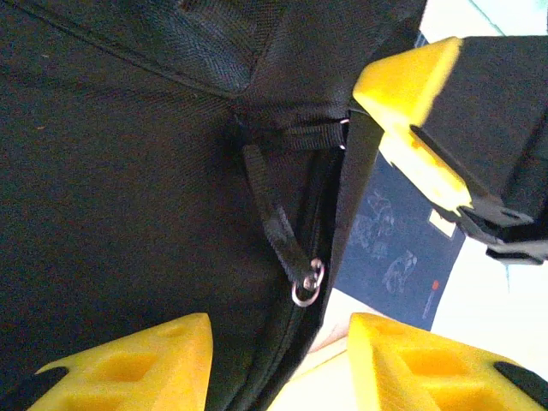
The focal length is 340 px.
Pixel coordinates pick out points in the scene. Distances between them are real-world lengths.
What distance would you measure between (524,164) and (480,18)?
0.27m

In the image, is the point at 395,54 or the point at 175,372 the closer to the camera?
the point at 175,372

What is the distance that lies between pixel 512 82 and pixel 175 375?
0.406 feet

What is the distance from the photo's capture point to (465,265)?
300 millimetres

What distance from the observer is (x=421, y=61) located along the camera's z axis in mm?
114

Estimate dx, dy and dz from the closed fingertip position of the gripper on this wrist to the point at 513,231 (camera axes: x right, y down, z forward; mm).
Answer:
(81, -26, 22)

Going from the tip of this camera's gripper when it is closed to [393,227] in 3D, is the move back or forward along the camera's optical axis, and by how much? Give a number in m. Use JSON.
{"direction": "forward", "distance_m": 0.135}

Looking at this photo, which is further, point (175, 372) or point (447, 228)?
point (447, 228)

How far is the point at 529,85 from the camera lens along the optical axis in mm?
103

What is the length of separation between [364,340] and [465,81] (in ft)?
0.28

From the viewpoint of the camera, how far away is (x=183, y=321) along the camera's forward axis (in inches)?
3.32

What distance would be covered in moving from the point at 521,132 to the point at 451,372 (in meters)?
0.08

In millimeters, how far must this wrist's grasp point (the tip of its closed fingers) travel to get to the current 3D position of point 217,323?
26

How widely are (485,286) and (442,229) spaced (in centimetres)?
12.8

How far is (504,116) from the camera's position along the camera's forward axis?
0.10 meters

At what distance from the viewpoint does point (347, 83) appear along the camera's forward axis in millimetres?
126

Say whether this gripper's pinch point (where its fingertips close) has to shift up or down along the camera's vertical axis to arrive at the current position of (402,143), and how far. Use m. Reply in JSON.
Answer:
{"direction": "up", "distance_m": 0.058}

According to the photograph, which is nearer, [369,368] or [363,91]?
[369,368]

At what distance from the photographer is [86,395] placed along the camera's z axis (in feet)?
0.19

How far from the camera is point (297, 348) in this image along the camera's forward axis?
0.395 feet

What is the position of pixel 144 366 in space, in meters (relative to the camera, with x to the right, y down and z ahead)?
(-0.028, 0.035, 0.072)

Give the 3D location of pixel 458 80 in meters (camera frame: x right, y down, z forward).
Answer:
(0.059, -0.040, 0.107)

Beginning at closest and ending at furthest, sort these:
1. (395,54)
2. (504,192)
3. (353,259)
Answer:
(504,192) < (395,54) < (353,259)

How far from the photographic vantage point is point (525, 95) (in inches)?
4.03

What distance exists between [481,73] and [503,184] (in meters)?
0.04

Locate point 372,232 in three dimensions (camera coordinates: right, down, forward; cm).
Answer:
(6.3, 1.8, 21.7)

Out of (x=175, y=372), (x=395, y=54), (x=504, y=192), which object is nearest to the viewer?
(x=175, y=372)
